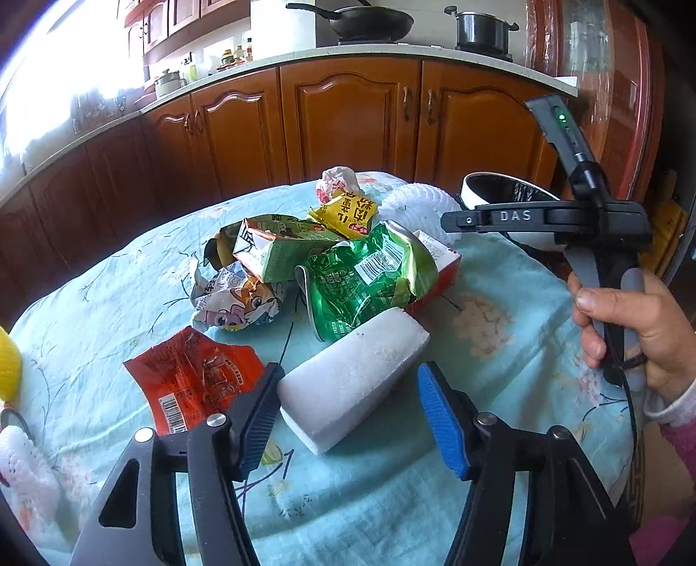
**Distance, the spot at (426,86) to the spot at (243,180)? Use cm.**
79.7 cm

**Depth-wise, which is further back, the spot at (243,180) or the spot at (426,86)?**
The spot at (243,180)

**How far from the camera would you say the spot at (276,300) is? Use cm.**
19.4 cm

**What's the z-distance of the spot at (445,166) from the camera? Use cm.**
73.9 cm

